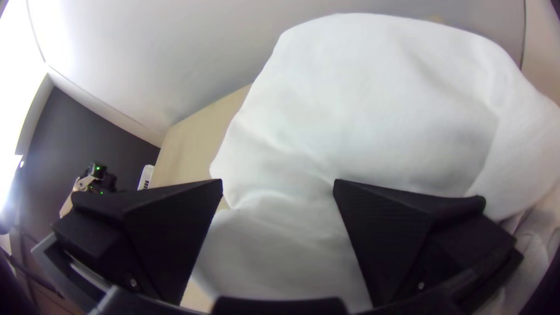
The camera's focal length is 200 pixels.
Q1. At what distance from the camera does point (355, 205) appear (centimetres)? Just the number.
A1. 8.7

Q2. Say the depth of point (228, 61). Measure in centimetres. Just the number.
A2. 50.3

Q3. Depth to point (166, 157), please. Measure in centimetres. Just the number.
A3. 68.8

